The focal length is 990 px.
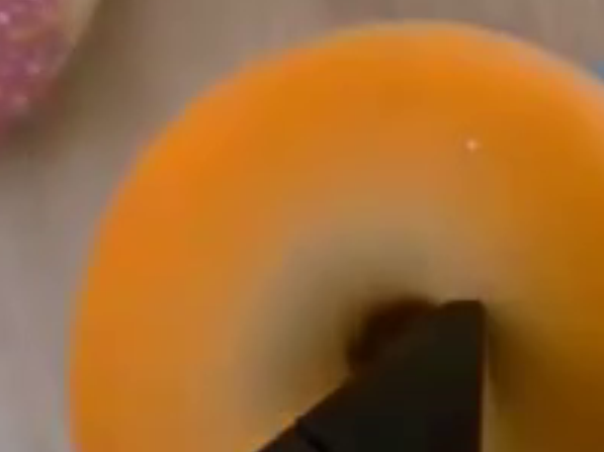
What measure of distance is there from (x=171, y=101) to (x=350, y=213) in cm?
4.8

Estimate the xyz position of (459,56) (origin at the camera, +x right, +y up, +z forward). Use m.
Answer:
(0.018, 0.019, 0.108)

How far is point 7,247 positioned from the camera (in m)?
0.158

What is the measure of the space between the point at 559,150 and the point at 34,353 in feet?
0.291

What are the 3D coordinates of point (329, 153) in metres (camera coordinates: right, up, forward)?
(0.003, 0.008, 0.111)

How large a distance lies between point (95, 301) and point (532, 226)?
0.173 feet

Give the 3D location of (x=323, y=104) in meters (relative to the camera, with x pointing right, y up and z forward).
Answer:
(0.003, 0.014, 0.112)

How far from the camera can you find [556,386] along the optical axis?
103 millimetres

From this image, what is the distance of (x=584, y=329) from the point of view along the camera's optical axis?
0.102 meters

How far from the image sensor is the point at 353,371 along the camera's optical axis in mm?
114

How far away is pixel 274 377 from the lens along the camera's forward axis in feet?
0.373

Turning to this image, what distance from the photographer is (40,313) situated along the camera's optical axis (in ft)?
0.513

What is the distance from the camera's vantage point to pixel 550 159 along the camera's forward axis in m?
0.103

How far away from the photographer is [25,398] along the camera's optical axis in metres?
0.157

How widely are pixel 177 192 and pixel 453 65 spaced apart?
35 millimetres

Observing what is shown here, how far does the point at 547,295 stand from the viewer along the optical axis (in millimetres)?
103

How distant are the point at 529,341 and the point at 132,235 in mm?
48

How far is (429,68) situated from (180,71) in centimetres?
5.1
